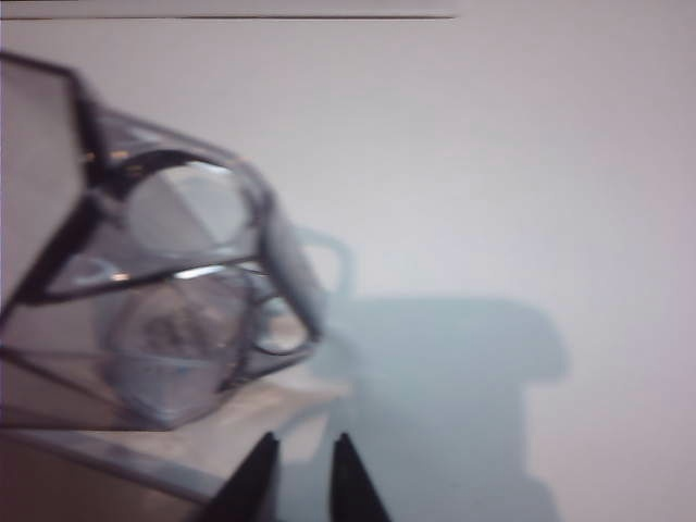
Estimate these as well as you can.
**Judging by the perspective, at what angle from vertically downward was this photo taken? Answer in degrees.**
27

